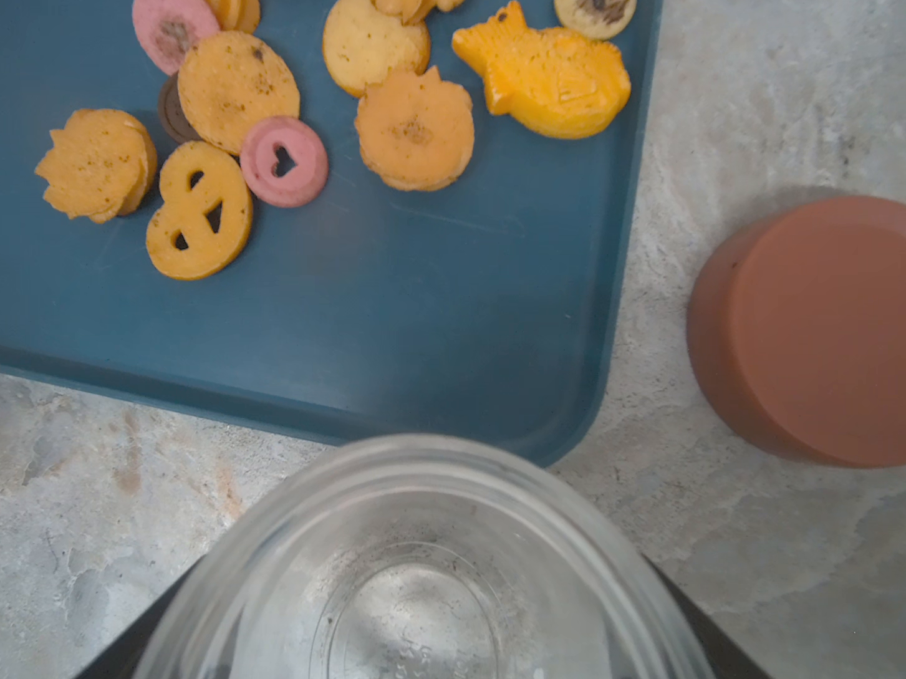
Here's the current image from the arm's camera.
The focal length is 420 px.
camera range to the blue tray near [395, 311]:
6 inches
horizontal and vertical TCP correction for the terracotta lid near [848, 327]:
5 inches right; 1 inch up
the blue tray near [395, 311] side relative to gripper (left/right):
left
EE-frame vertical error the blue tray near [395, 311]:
1 inch up
